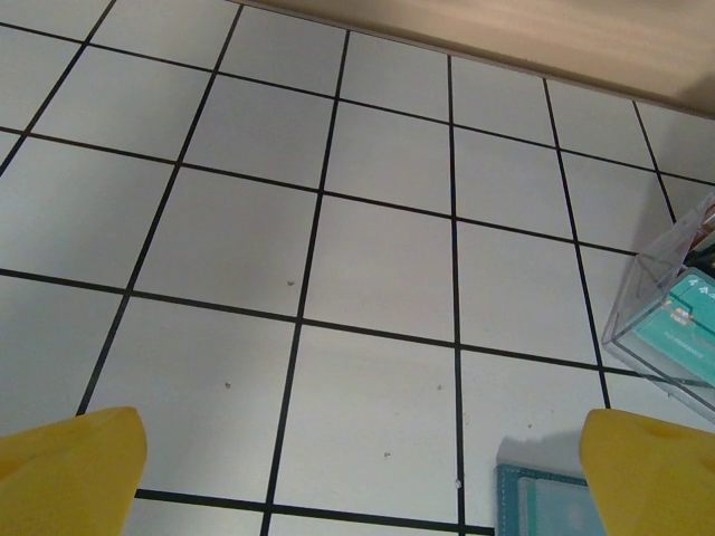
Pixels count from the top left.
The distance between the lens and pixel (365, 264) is 29.3 cm.
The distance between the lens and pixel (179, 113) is 32.5 cm.
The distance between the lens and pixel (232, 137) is 32.3 cm.
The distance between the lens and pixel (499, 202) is 34.3 cm.
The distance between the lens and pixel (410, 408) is 25.2 cm.
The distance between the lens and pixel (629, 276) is 32.7 cm.
